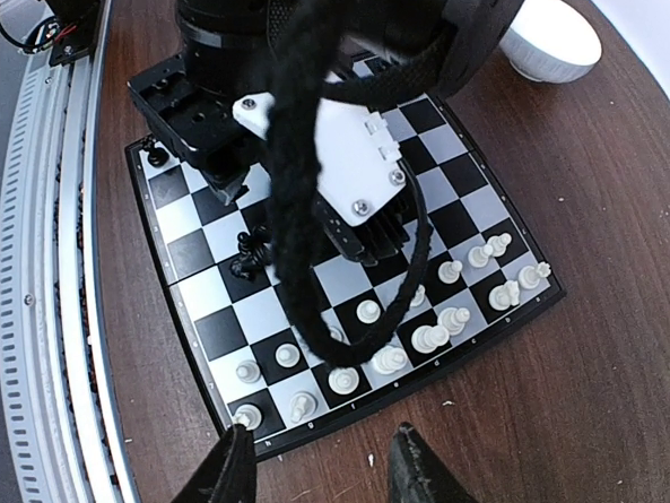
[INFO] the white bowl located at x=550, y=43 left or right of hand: right
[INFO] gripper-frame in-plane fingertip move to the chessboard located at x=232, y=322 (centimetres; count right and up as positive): [-6, -7]
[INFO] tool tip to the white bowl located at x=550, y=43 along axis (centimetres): 33
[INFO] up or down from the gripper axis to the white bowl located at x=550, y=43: up
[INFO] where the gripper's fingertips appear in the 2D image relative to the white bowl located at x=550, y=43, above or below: below
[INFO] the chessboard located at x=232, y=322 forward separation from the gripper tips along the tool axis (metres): 0.15
